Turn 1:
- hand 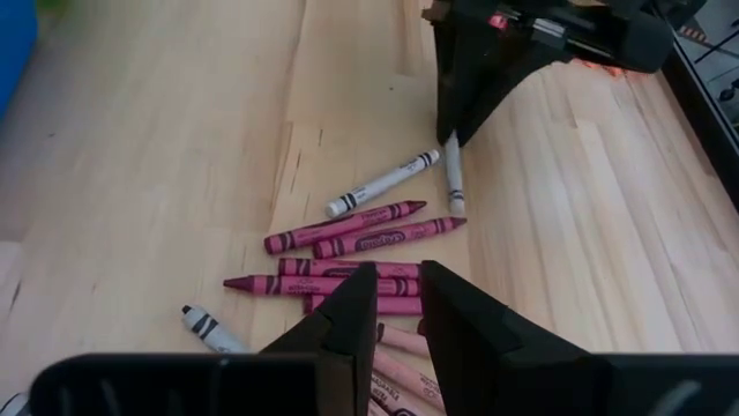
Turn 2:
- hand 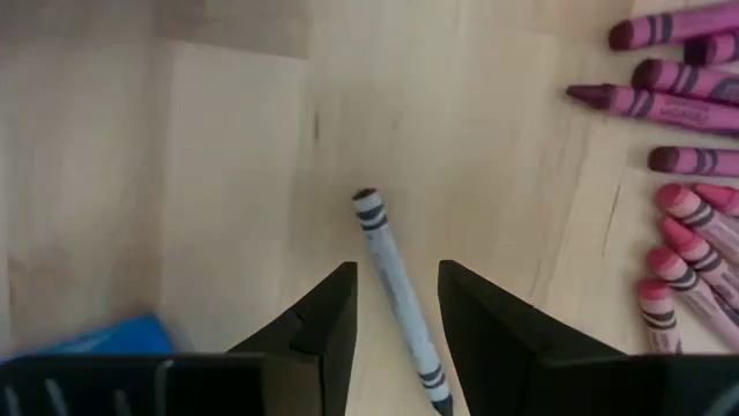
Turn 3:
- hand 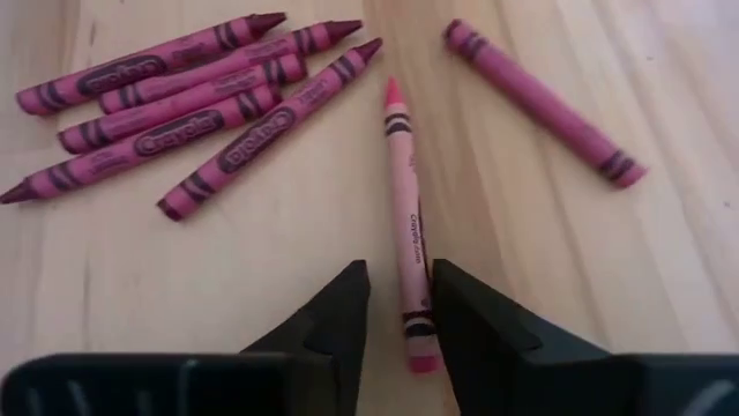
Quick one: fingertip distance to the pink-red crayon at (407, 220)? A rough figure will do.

About 0.02 m.

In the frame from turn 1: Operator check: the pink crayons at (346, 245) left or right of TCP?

Left, as far as I can tell.

